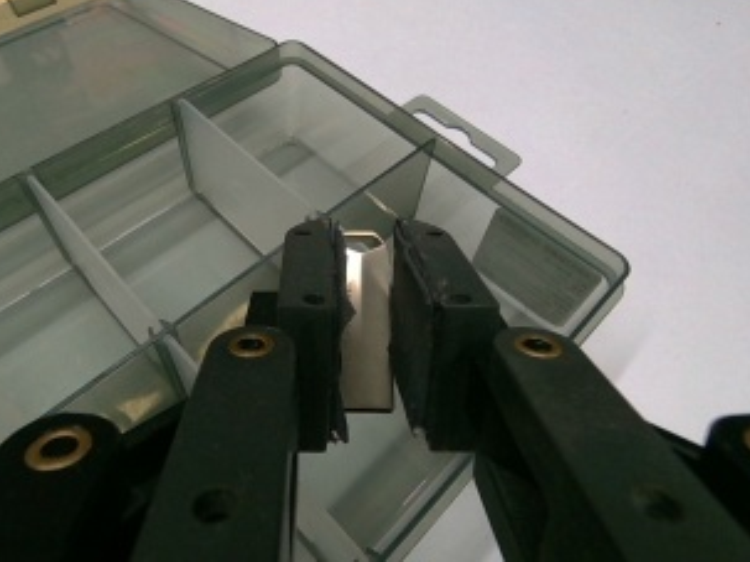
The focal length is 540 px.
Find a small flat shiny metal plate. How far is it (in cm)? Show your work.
Position in the image: (365, 328)
Edges: (367, 251), (367, 412)
Apparent span = 412 − 251 = 161 px
True span ≈ 3.0 cm
Depth = focal length × true span ÷ apparent span = 540 × 3.0 ÷ 161 = 10.1 cm
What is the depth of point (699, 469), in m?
0.061
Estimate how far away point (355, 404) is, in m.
0.089
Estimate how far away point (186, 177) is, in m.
0.189
